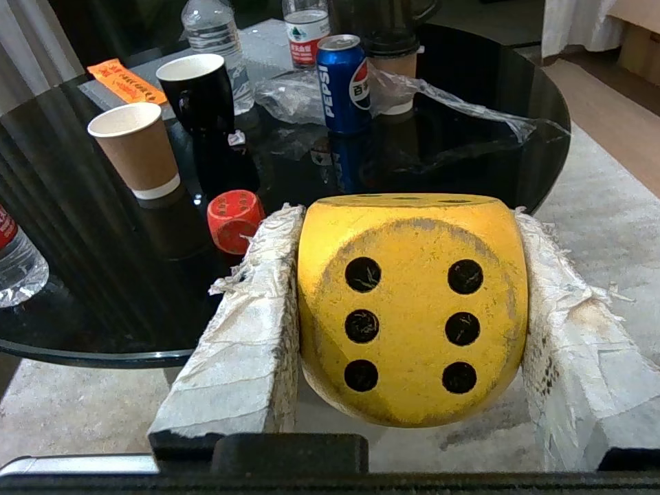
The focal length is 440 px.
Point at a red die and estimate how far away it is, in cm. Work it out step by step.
Position in the image: (235, 220)
Edges: (216, 246), (248, 190)
Apparent size = √((248 − 216)² + (246 − 190)²) = 64 px
True size ≈ 6.5 cm
Depth = focal length × true size ÷ apparent size = 440 × 6.5 ÷ 64 = 44.7 cm
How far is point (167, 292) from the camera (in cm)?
42.7
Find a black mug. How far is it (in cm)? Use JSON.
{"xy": [197, 93], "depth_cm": 57.7}
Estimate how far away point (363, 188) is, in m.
0.53
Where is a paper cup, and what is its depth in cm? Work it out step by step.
Position in the image: (135, 151)
Edges: (120, 105), (147, 200)
Apparent size = √((147 − 120)² + (200 − 105)²) = 99 px
True size ≈ 11.5 cm
Depth = focal length × true size ÷ apparent size = 440 × 11.5 ÷ 99 = 51.1 cm
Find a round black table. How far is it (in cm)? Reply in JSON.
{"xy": [64, 207], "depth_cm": 55.6}
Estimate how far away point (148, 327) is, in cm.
39.6
